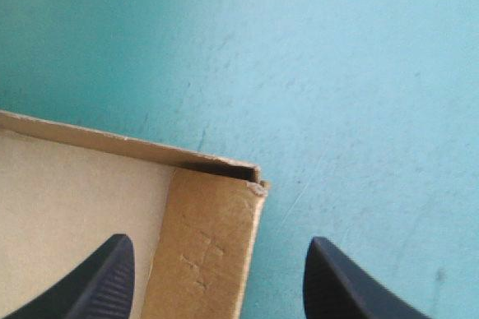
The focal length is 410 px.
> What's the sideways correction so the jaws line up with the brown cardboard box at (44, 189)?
12.5 cm to the left
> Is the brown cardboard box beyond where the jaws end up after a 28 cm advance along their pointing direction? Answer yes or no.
No
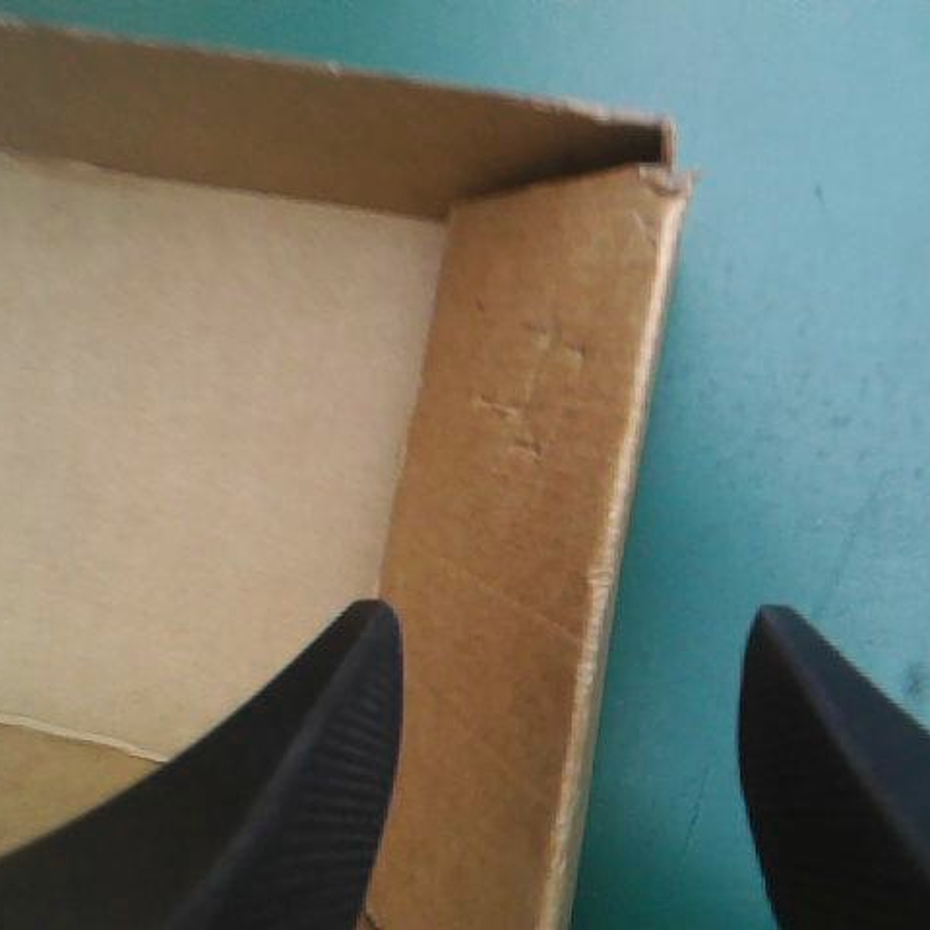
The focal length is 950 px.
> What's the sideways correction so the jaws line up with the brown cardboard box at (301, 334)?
7.9 cm to the left
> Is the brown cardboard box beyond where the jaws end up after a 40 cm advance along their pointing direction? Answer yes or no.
No
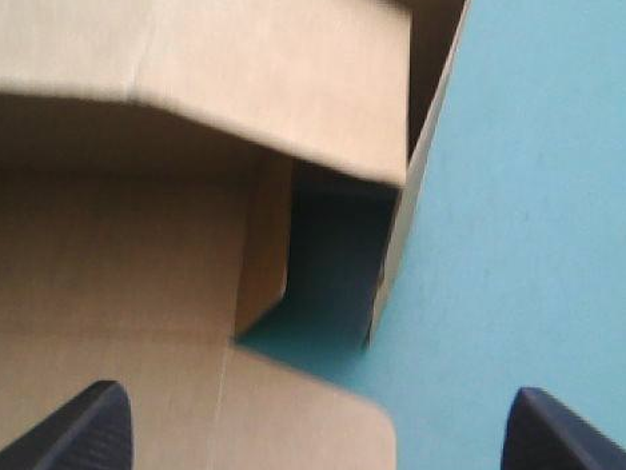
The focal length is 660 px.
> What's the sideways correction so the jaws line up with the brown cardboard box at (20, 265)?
17.3 cm to the left
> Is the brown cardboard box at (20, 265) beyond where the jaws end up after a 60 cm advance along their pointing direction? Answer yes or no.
No
